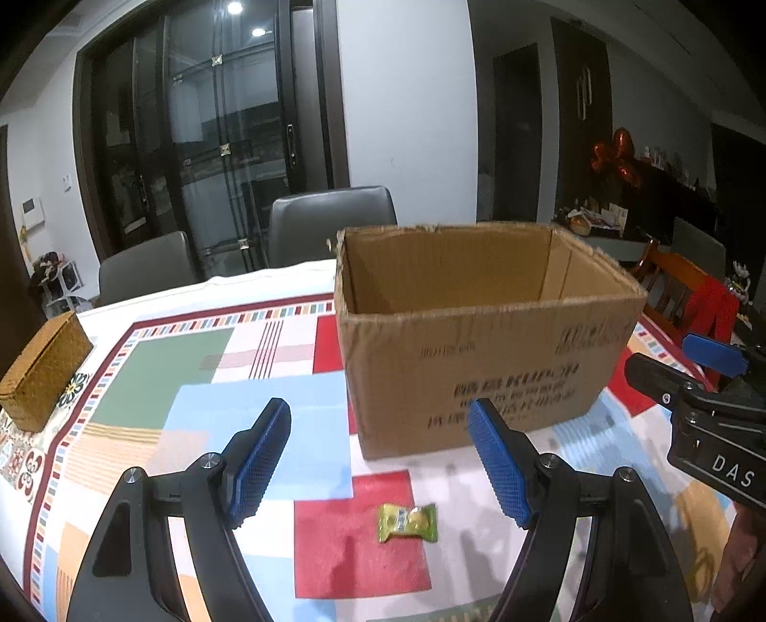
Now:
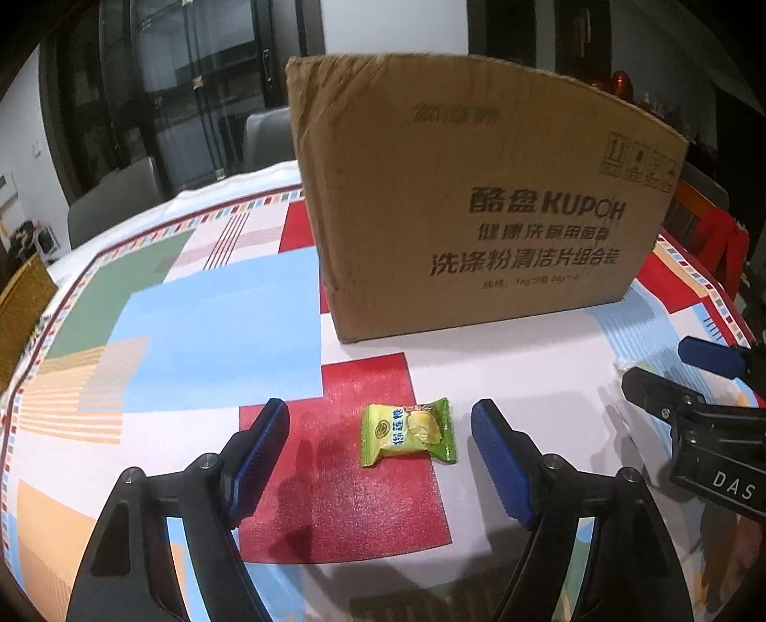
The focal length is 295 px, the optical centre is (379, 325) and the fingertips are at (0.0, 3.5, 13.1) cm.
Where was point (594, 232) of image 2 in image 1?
[550, 387]
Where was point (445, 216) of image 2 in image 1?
[437, 399]
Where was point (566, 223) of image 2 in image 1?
[526, 388]
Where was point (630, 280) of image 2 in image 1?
[597, 395]
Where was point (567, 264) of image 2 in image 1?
[529, 408]
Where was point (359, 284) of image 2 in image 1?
[381, 431]
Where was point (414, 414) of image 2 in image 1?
[412, 513]
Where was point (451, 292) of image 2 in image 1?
[441, 433]
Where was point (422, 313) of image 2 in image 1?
[422, 443]
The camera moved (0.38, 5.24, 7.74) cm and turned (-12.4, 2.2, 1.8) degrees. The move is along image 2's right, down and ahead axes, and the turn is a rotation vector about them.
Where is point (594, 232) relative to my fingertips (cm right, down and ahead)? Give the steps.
Same point in image 1: (550, 387)
Lens distortion: too large to triangulate
Depth ≈ 12.7 cm
Right of the camera ≈ 12.1 cm
Down from the camera ≈ -5.2 cm
From the fingertips = (right, down, depth) - fingertips = (12.1, -5.2, 12.7) - (0.0, 3.5, 13.1) = (12.1, -8.7, -0.4) cm
Between the fingers? no
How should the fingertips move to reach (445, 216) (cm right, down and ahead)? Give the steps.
Same point in image 1: (437, 399)
Lens distortion: too large to triangulate
Depth ≈ 11.6 cm
Right of the camera ≈ 2.8 cm
Down from the camera ≈ -4.6 cm
From the fingertips = (right, down, depth) - fingertips = (2.8, -4.6, 11.6) - (0.0, 3.5, 13.1) = (2.8, -8.1, -1.5) cm
Between the fingers? no
